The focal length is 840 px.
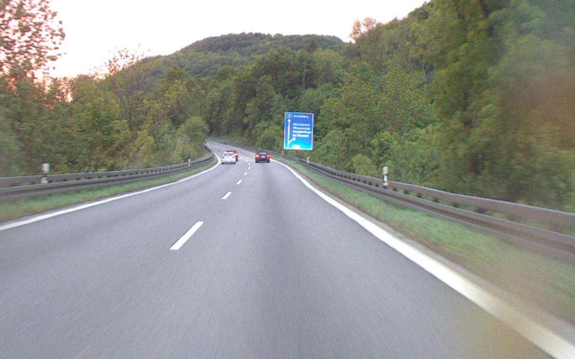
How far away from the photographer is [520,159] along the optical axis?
98.4 ft

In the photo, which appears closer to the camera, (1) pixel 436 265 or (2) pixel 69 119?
(1) pixel 436 265

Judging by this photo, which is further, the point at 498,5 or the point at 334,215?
the point at 498,5

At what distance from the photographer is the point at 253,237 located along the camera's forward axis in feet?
53.0

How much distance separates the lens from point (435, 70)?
35.9 metres

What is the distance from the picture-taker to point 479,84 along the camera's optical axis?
3664 cm

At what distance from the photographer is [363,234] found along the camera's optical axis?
57.2ft

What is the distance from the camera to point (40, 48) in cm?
4771

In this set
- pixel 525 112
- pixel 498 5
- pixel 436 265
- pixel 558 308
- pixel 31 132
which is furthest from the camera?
pixel 31 132

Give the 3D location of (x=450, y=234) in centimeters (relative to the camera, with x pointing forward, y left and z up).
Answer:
(1436, -281, -90)

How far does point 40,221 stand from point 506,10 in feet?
66.2

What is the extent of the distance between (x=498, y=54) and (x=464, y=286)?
25091 millimetres

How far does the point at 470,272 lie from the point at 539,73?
791 inches

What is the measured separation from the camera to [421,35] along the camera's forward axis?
146 ft

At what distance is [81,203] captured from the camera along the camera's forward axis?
27073mm

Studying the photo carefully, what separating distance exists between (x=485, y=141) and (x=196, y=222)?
1807 centimetres

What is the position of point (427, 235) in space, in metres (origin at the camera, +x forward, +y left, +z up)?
(16.12, -2.70, -1.02)

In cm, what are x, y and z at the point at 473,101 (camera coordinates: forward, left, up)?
(3424, -763, 306)

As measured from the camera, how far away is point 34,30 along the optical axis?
147 ft

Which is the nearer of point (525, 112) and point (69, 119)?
point (525, 112)

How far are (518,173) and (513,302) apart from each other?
73.4 ft

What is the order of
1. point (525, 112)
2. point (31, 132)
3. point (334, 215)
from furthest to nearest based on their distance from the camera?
point (31, 132), point (525, 112), point (334, 215)

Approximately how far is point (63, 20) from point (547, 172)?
31514mm
